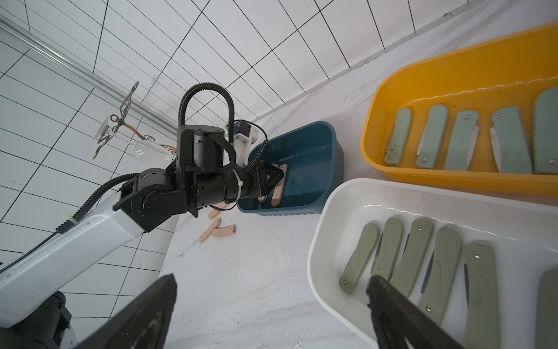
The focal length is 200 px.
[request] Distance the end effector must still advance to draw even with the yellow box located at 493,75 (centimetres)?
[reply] 21.6 cm more.
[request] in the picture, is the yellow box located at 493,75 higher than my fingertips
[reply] Yes.
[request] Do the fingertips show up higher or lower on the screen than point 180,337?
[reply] The fingertips are higher in the photo.
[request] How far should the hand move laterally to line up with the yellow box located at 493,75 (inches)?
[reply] That's 11.1 in right.
